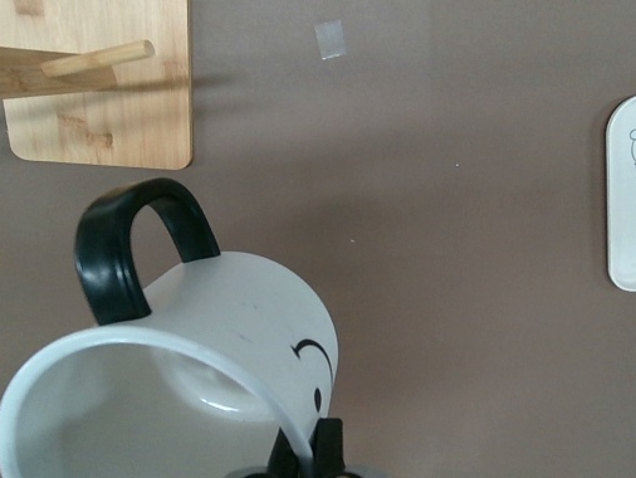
> Are the camera and the spot at (x=323, y=390) separated by more than 0.08 meters?
Yes.
> Please give distance of the spot at (x=29, y=416) from the spot at (x=132, y=172). In meters, please. Number only.
0.368
> How much distance separates the camera from the spot at (x=573, y=214) (meters)? Number only.
0.512
> Which is the more faraway one, the spot at (x=539, y=320) or the spot at (x=29, y=416)?
spot at (x=539, y=320)
